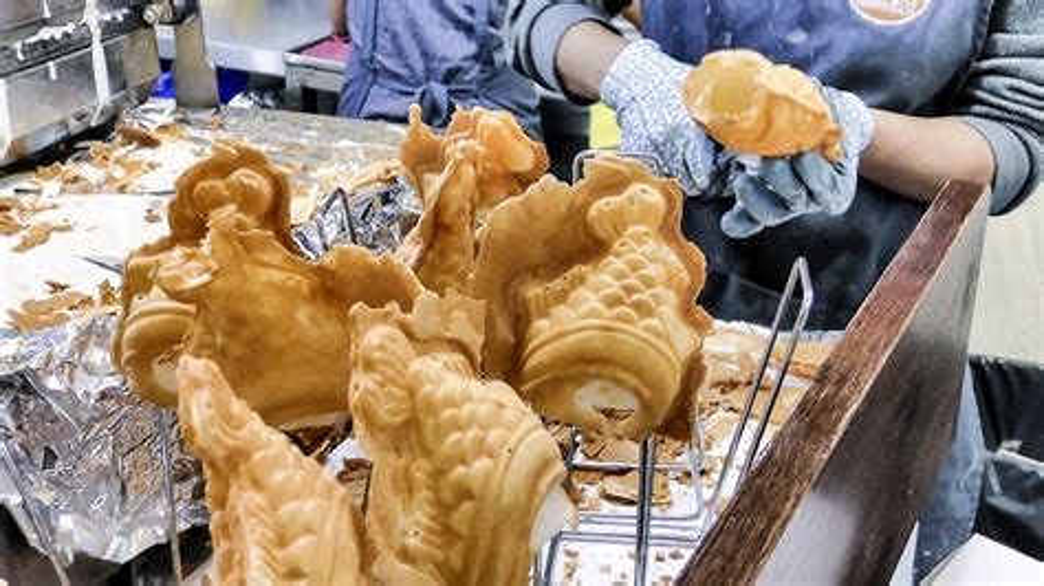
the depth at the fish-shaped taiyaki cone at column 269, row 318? 80.8 cm
